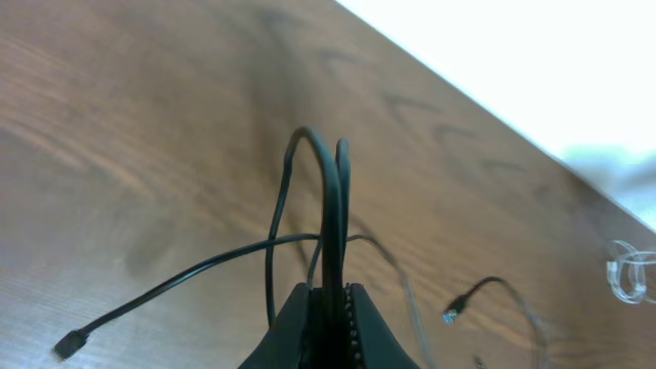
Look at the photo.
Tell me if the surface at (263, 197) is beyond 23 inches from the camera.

no

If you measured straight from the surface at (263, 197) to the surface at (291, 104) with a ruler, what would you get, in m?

~0.120 metres

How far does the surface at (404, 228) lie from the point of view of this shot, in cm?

~43.7 centimetres

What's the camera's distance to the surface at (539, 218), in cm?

~57.0 centimetres

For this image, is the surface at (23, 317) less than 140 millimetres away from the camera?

no

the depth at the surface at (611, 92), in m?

~0.464 metres

